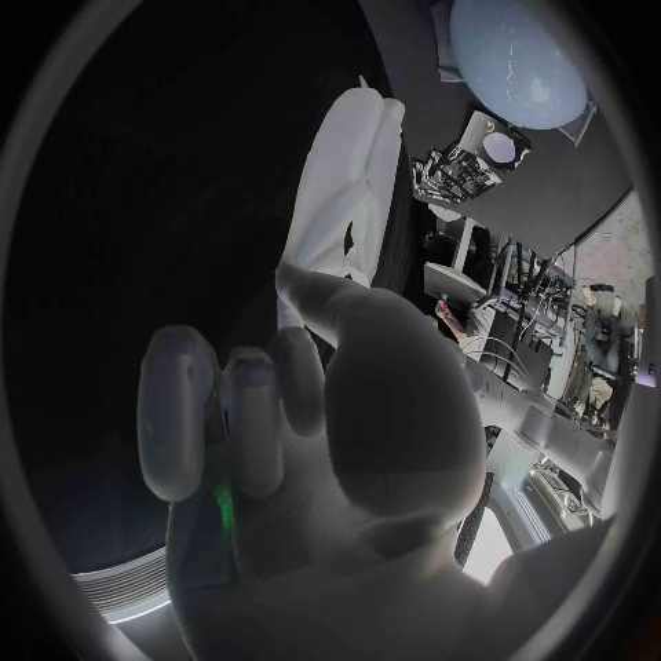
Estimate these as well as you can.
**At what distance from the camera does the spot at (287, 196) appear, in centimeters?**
50.8

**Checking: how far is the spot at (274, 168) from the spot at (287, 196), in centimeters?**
8.3

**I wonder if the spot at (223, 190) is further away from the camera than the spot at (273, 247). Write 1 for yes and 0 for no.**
0

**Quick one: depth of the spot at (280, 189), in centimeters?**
48.2

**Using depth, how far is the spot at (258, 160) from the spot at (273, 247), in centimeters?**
21.3

